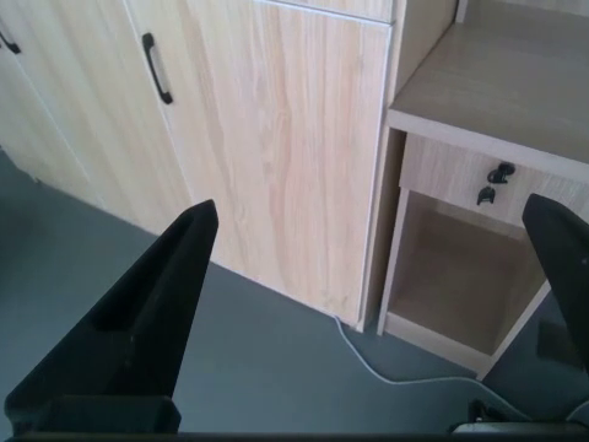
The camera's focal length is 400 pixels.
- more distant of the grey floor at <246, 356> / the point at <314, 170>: the grey floor at <246, 356>
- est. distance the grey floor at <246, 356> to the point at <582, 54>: 99.9 centimetres
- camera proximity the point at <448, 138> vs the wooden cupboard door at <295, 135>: the point at <448, 138>
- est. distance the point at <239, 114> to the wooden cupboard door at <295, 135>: 11.0 centimetres
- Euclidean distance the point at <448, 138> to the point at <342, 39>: 19.1 centimetres
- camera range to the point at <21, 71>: 100.6 centimetres
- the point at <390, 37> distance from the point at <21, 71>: 92.5 centimetres
